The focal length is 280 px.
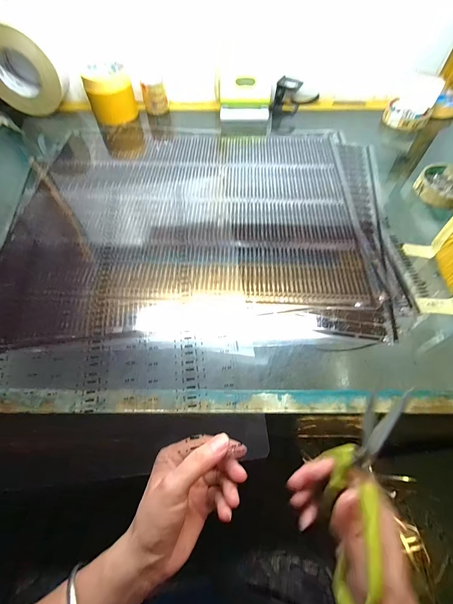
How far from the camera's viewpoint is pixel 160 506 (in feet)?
0.737

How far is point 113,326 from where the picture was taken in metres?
0.325

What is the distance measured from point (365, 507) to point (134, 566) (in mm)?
180

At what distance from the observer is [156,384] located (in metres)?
0.290

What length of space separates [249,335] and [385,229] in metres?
0.262

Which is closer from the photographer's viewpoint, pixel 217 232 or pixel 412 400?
pixel 412 400

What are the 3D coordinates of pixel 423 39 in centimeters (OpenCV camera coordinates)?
(37.6, -50.1, 53.8)

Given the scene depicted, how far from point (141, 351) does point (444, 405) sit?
315 mm

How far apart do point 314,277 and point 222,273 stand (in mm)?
117

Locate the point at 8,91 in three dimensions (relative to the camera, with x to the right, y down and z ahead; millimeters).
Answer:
(-426, -412, 552)

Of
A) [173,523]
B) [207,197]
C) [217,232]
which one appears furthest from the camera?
[207,197]

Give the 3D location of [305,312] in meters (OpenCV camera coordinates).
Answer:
(0.093, 0.012, 0.332)

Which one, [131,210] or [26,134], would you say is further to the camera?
[26,134]

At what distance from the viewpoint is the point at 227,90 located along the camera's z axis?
21.66 inches

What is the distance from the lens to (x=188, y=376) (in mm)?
293

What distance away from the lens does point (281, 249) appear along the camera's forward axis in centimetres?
38.4

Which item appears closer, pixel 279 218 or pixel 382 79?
pixel 279 218

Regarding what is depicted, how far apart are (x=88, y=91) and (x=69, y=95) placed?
0.362ft

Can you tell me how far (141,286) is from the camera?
35.5 cm

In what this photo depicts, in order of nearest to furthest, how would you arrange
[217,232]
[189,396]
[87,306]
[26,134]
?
[189,396] → [87,306] → [217,232] → [26,134]

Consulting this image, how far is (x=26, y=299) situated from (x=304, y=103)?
0.658 m

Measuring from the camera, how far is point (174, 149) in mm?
645

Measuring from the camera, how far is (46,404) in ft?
0.928
